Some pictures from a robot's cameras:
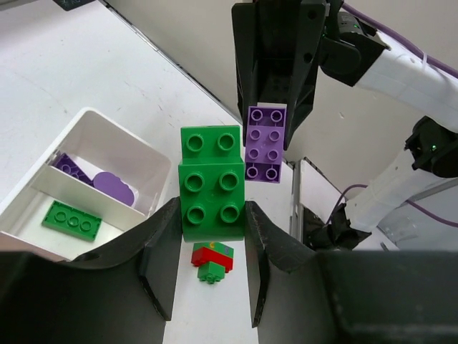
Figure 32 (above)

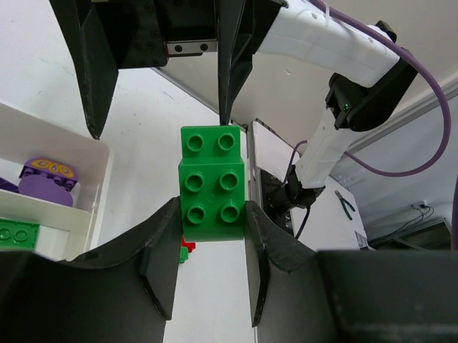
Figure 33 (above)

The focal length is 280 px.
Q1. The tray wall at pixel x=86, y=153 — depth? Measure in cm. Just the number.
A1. 36.8

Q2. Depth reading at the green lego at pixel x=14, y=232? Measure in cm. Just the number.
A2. 31.3

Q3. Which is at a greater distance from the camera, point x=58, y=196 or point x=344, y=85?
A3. point x=344, y=85

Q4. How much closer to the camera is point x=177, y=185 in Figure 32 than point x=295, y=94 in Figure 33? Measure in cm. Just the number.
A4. 30.5

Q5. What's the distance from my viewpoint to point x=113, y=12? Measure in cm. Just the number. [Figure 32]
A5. 65.6

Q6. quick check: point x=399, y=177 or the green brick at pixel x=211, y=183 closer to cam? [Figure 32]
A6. green brick at pixel x=211, y=183

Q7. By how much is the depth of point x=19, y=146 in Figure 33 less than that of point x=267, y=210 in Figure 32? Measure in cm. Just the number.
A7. 31.7

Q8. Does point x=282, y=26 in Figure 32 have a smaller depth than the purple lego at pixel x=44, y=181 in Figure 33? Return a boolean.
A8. True

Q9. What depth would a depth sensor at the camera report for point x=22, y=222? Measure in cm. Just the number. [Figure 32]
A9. 32.9

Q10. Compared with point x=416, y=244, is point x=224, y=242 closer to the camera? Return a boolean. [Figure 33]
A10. True

